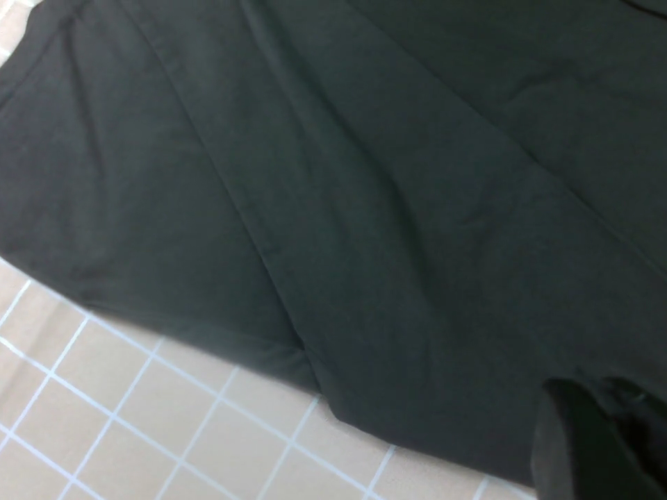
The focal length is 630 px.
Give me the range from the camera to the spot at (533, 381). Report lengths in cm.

32.5 cm

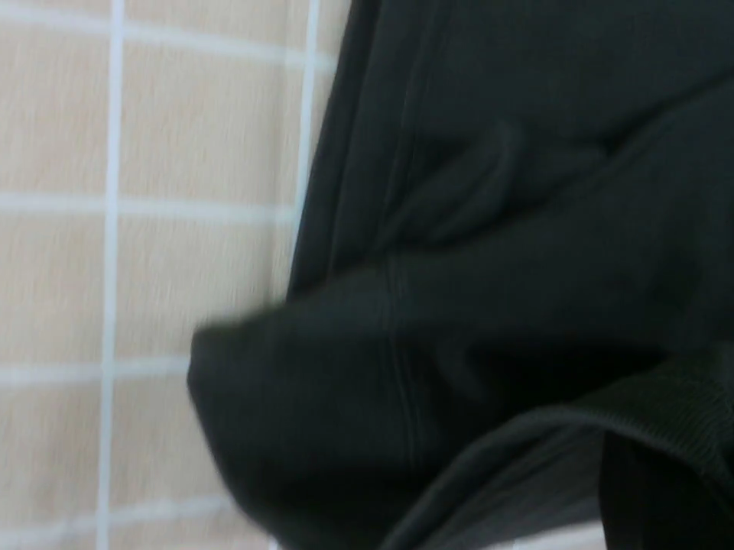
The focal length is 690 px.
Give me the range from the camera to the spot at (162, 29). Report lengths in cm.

18.1 cm

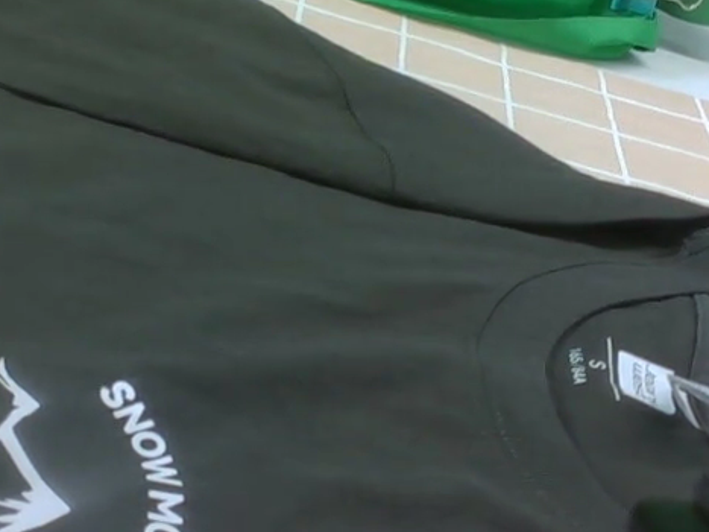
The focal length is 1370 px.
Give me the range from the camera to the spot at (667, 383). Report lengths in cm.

42.1 cm

